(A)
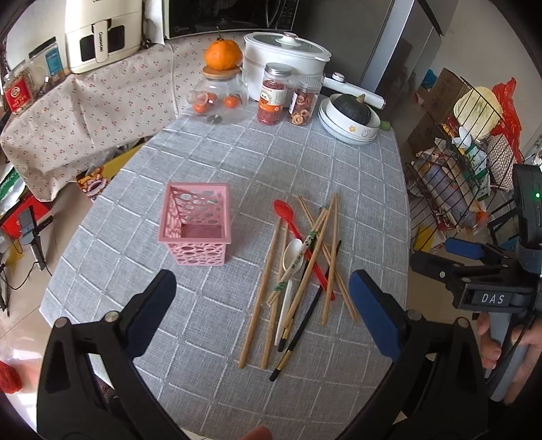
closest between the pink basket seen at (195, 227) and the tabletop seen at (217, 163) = The pink basket.
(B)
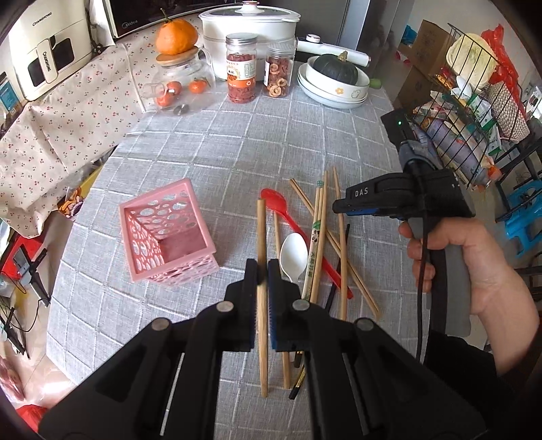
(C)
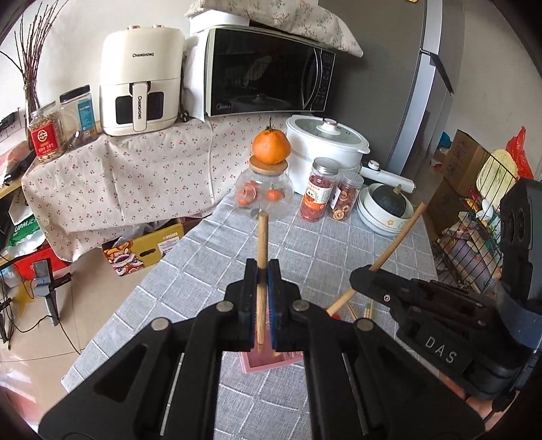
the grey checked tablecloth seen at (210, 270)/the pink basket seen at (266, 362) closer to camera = The pink basket.
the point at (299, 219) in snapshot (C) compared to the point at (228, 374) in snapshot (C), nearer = The point at (228, 374) in snapshot (C).
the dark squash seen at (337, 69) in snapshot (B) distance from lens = 32.2 centimetres.
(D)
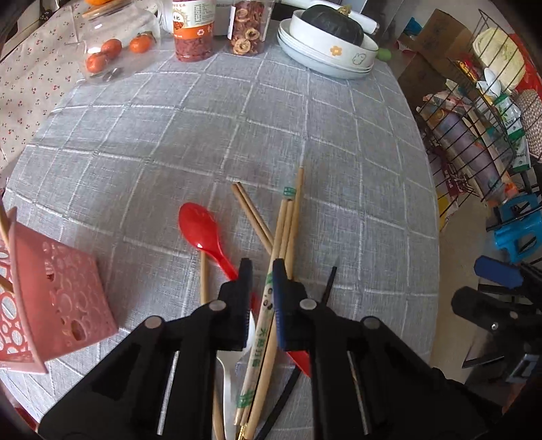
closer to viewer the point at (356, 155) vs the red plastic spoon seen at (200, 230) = The red plastic spoon seen at (200, 230).
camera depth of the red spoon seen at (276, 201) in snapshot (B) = 28.1 centimetres.
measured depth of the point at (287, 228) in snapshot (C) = 46.4 centimetres.
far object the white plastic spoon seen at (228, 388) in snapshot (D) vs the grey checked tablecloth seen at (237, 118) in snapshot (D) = The grey checked tablecloth.
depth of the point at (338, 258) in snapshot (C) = 41.3 centimetres.
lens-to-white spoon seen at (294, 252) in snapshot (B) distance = 25.1 centimetres.
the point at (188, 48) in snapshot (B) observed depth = 26.9 centimetres.
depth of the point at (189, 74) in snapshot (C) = 45.1 centimetres.
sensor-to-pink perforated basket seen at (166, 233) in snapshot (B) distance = 24.0 centimetres.
